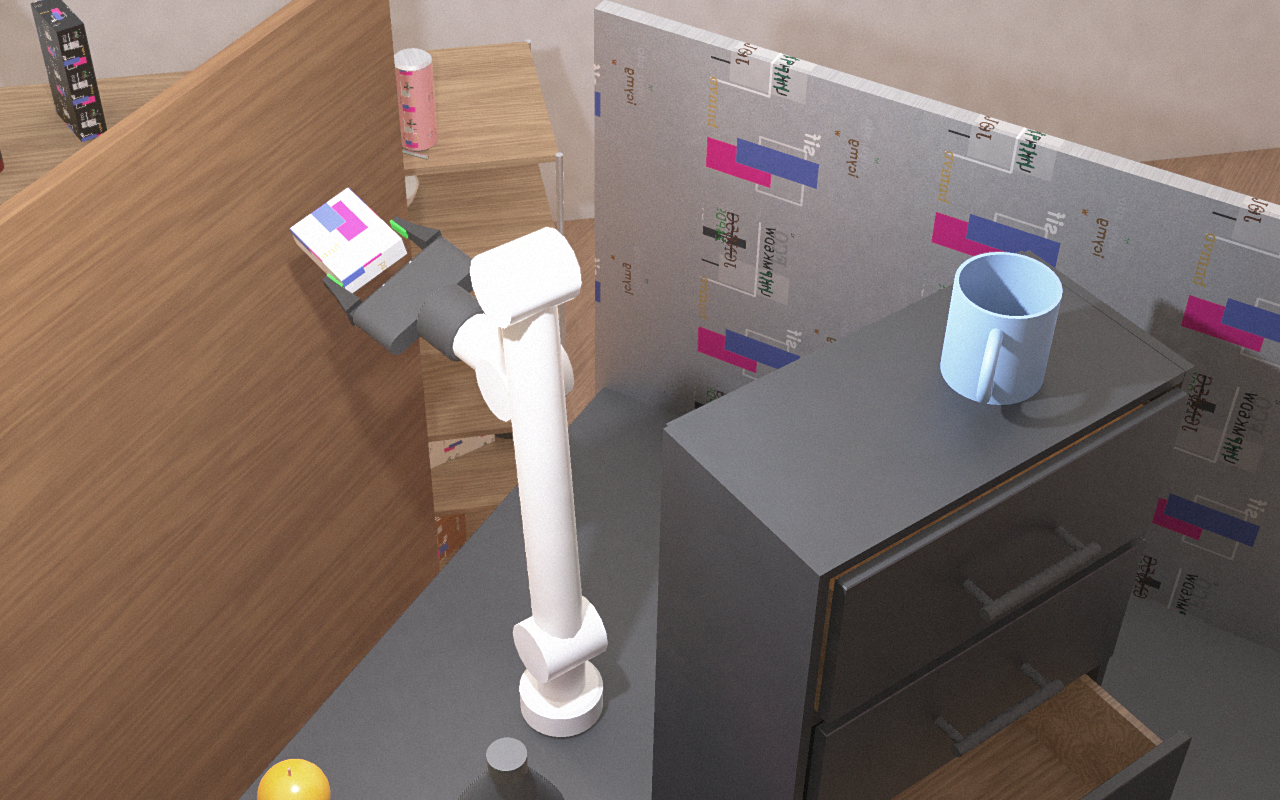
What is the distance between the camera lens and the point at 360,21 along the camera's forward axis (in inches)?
74.53

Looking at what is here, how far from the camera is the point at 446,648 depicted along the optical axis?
1797 millimetres

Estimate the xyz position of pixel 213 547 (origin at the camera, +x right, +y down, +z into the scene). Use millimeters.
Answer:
(-471, 163, 1995)

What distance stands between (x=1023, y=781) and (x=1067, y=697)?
0.095 meters

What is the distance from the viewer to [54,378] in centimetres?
165.9

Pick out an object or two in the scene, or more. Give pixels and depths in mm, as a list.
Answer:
- mug [994,341]: 1282 mm

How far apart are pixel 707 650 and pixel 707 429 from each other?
0.633ft

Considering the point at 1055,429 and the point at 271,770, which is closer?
the point at 1055,429

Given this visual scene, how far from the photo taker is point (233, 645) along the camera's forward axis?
2.106 meters

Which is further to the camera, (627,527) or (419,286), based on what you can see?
(627,527)

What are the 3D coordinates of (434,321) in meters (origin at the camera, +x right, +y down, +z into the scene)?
(-0.186, -0.071, 1.632)

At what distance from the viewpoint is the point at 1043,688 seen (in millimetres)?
1451

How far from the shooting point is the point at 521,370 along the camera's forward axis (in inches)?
57.53

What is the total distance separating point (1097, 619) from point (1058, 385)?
0.257 m

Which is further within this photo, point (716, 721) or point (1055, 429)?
point (716, 721)

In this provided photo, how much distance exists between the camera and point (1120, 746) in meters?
1.603

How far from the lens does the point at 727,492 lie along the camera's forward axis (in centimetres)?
127.3

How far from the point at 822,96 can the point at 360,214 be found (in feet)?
1.481
